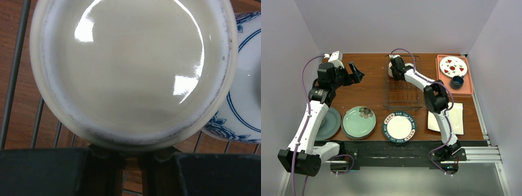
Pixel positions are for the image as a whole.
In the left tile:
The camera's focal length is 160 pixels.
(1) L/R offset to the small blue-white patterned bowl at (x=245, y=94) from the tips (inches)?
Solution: Right: 2.9 in.
